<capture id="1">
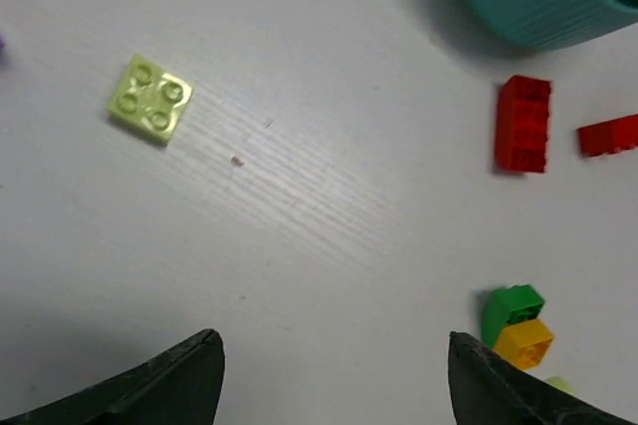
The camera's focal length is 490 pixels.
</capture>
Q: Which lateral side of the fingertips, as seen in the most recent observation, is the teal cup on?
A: right
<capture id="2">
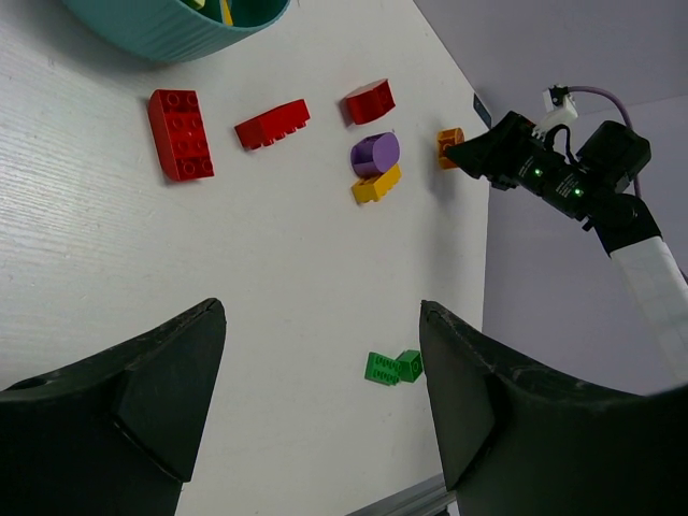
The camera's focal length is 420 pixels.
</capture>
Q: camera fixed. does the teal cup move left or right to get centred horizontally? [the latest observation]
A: right
